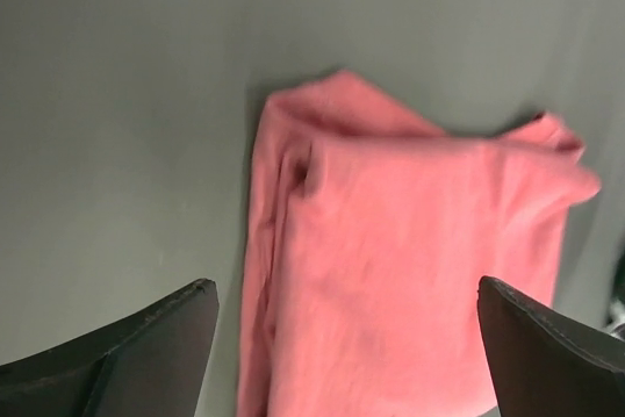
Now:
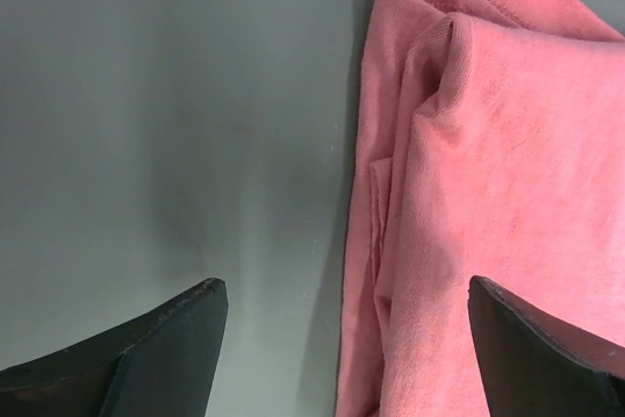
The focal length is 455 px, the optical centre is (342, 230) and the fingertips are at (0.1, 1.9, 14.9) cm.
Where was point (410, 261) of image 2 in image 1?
[289, 299]
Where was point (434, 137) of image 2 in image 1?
[303, 214]
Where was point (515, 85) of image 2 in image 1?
[359, 177]
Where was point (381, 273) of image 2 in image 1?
[269, 308]
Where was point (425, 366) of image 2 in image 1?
[301, 376]
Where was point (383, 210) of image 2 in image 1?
[270, 262]
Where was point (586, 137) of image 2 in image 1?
[413, 209]
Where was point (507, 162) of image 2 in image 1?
[357, 228]
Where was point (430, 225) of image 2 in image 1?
[303, 274]
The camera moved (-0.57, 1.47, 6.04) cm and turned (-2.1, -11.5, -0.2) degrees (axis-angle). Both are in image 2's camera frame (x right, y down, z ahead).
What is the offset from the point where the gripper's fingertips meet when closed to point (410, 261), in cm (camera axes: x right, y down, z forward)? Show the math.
Match in image 1: (289, 299)
Lens distortion: small
Corrected for the turn = (289, 299) rotated by (2.1, 11.5, 0.2) degrees = (380, 282)
Shift in x = 380 - 410 = -30 px
Pixels from centre = 380 - 342 = 38 px
Depth = (focal length * move right - pixels from centre * move ahead) / shift = (455 * (-0.57) - 38 * 6.04) / (-30) = (-259.35 - 229.52) / (-30) = -488.87 / (-30) = 16.3 cm
Right of the camera = (x - centre x) * depth / focal length = (410 - 342) * 16.3 / 455 = 2.4 cm
Down from the camera = (y - centre y) * depth / focal length = (261 - 230) * 16.3 / 455 = 1.1 cm
From the fingertips = (right, down, depth) - fingertips = (2.4, 1.1, 16.3) - (0.1, 1.9, 14.9) = (2.3, -0.8, 1.4) cm
Between the fingers? no
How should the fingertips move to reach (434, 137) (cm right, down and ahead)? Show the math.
Match in image 1: (303, 214)
Lens distortion: small
Corrected for the turn = (303, 214) rotated by (2.1, 11.5, 0.2) degrees = (395, 197)
Shift in y = 197 - 137 = 60 px
Pixels from centre = 197 - 230 = -33 px
Depth = (focal length * move down - pixels from centre * move ahead) / shift = (455 * 1.47 - (-33) * 6.04) / 60 = (668.85 - (-199.32)) / 60 = 868.17 / 60 = 14.5 cm
Right of the camera = (x - centre x) * depth / focal length = (434 - 342) * 14.5 / 455 = 2.9 cm
Down from the camera = (y - centre y) * depth / focal length = (137 - 230) * 14.5 / 455 = -3.0 cm
From the fingertips = (right, down, depth) - fingertips = (2.9, -3.0, 14.5) - (0.1, 1.9, 14.9) = (2.8, -4.9, -0.4) cm
Between the fingers? no
